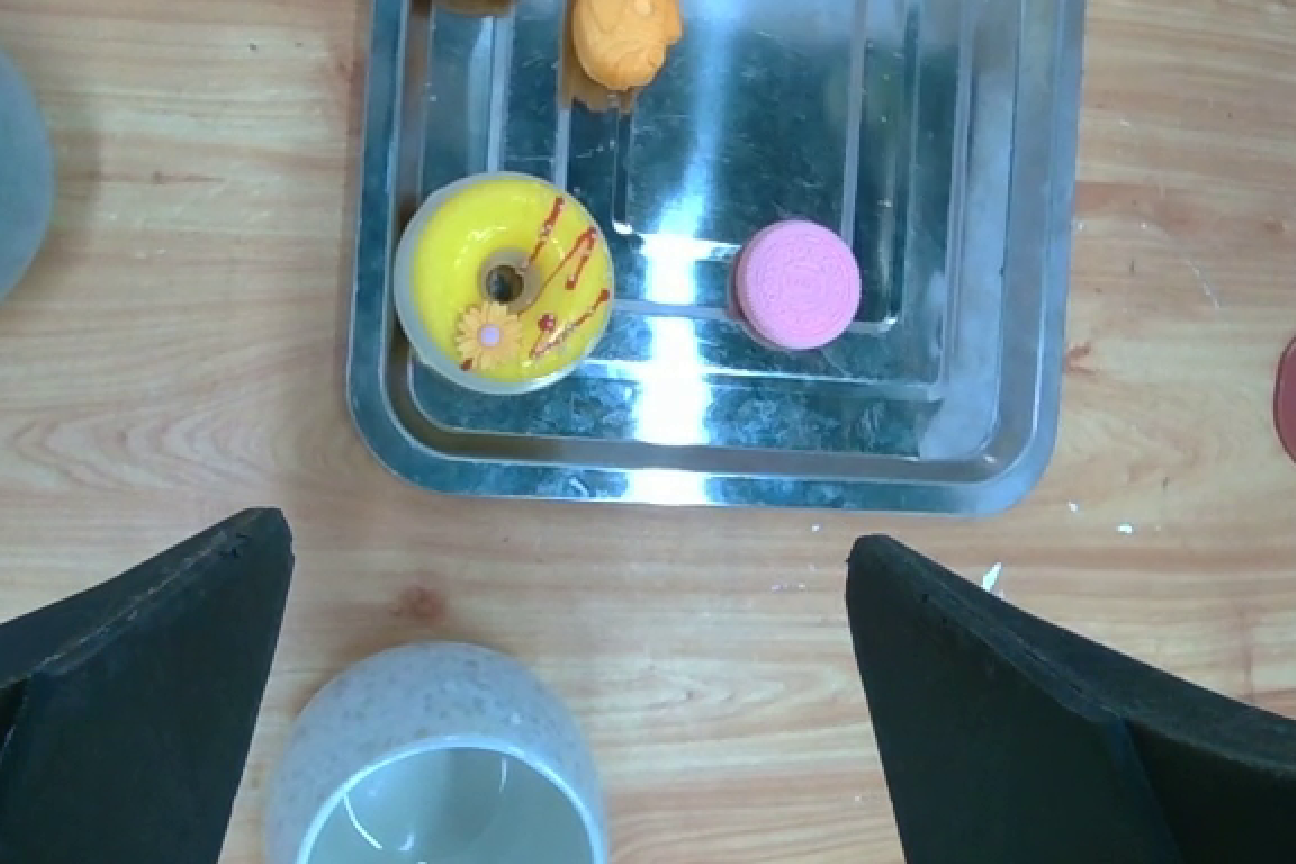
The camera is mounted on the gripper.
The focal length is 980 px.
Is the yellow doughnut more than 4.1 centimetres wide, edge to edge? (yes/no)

Yes.

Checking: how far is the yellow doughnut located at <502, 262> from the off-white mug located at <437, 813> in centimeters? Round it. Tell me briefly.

Roughly 18 centimetres in a straight line.

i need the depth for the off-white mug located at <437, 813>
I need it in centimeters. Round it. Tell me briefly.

Close to 32 centimetres.

